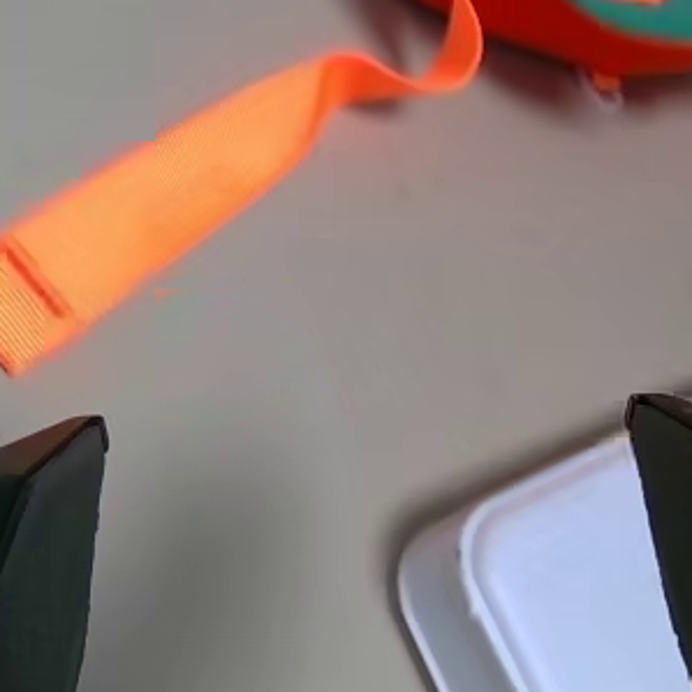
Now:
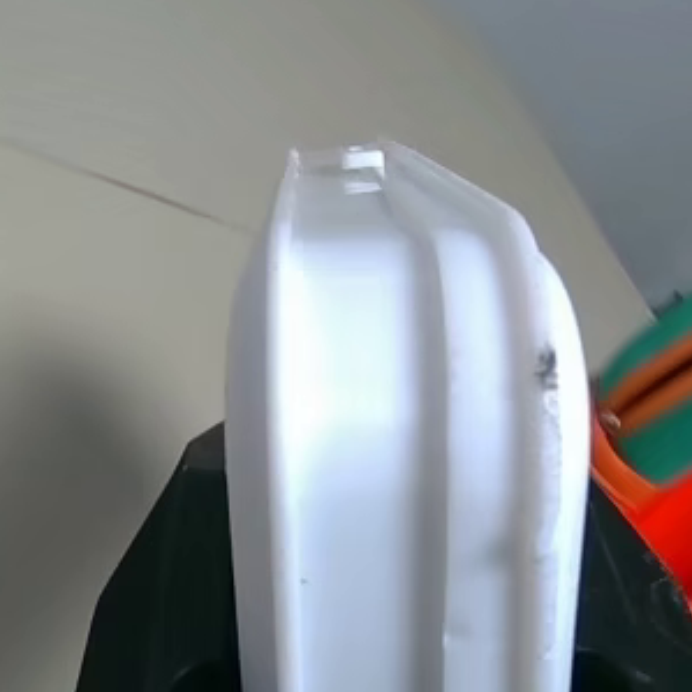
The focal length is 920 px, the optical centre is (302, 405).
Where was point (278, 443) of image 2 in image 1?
moved
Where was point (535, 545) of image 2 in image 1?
moved
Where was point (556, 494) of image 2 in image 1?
moved
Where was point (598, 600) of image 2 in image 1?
on the gripper
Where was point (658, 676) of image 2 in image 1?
on the gripper
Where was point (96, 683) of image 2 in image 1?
on the gripper
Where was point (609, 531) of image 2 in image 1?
on the gripper
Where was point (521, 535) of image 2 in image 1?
moved
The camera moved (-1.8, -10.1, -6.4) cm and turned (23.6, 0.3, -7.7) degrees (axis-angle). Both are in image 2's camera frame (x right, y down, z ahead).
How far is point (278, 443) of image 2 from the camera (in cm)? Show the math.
Same point in image 1: it moved, so can't triangulate
Depth ≈ 7.3 cm
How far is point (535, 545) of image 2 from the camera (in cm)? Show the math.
Same point in image 1: it moved, so can't triangulate
Depth ≈ 7.3 cm
